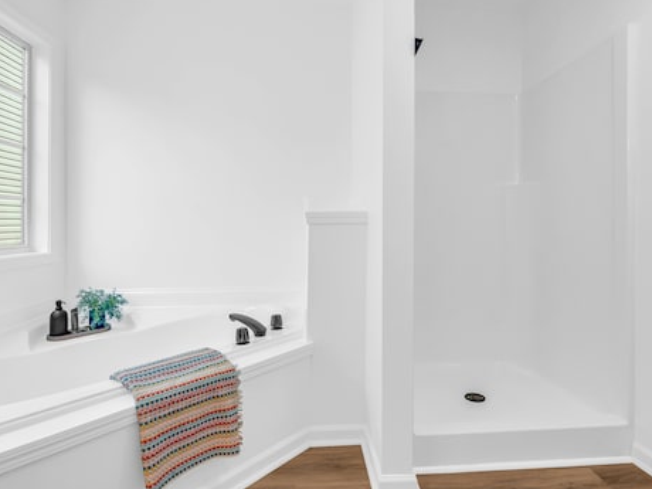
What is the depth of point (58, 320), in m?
2.098
